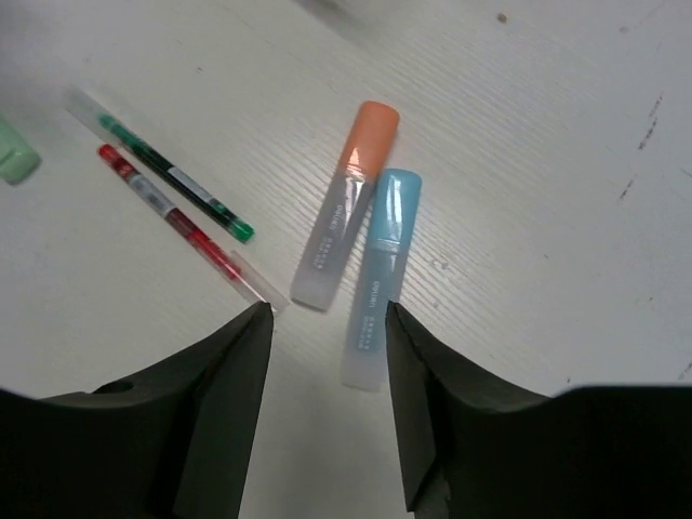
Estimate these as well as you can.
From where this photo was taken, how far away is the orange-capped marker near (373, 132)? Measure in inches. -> 9.1 in.
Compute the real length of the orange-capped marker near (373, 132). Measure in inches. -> 4.6 in.
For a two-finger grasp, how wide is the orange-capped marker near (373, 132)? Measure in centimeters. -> 2.3 cm.
